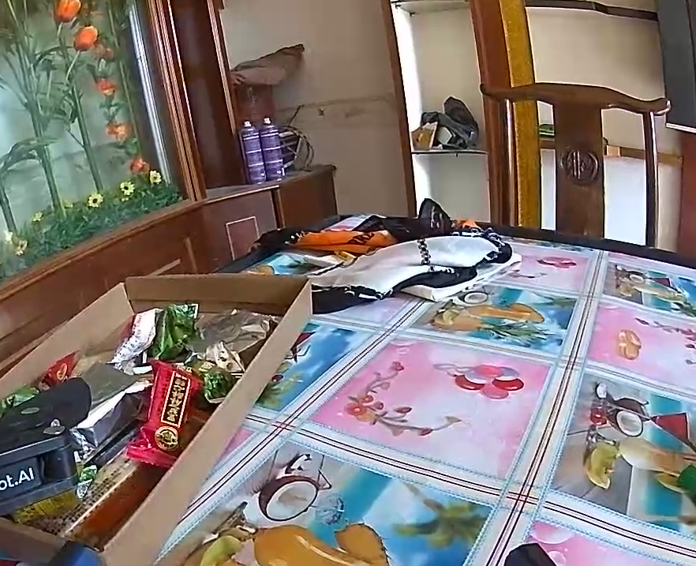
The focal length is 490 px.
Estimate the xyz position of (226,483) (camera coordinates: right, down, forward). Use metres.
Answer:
(-0.066, 0.107, 0.240)

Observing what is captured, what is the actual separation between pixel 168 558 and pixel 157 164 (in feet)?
4.542

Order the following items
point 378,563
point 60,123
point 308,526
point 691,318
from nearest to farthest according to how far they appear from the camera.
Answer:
point 378,563
point 308,526
point 691,318
point 60,123

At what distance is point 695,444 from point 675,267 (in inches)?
14.64

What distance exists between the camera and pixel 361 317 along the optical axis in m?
0.431

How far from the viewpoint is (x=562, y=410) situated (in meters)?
0.272

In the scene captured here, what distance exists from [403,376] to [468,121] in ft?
4.519

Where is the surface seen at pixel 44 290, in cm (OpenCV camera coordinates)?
(-70.8, -1.8, 99.1)

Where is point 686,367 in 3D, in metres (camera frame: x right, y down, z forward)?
(0.264, 0.046, 0.307)

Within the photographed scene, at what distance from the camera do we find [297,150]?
1829 millimetres

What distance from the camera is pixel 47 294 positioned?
39.30 inches

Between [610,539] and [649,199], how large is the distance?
104.1cm

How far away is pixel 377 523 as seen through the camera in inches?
8.08

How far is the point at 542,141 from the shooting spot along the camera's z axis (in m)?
1.437

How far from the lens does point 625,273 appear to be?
19.63 inches

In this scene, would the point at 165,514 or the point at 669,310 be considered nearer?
the point at 165,514

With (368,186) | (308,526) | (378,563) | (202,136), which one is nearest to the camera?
(378,563)

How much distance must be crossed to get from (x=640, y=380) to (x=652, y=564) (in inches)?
6.44

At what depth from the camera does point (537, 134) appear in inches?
55.79

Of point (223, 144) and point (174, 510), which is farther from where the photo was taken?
point (223, 144)

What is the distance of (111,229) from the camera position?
1220 mm

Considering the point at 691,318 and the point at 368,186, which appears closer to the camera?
the point at 691,318

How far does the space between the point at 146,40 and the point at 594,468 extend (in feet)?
5.138
